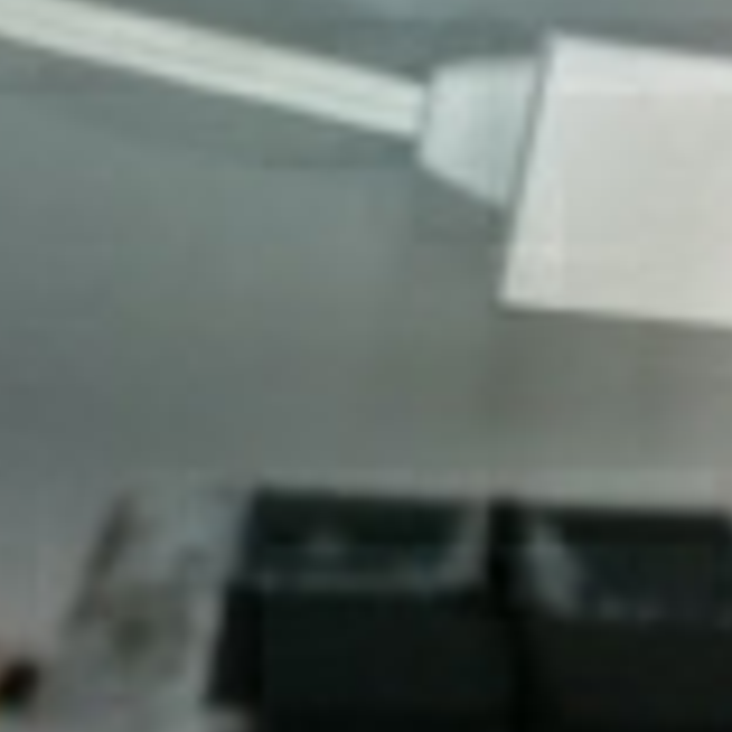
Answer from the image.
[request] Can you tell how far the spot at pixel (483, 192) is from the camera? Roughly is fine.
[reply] 17 cm
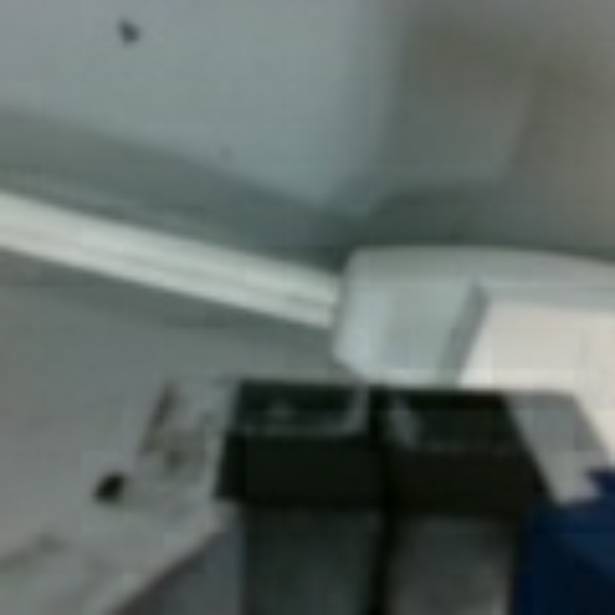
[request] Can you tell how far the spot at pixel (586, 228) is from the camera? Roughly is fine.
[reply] 10 cm
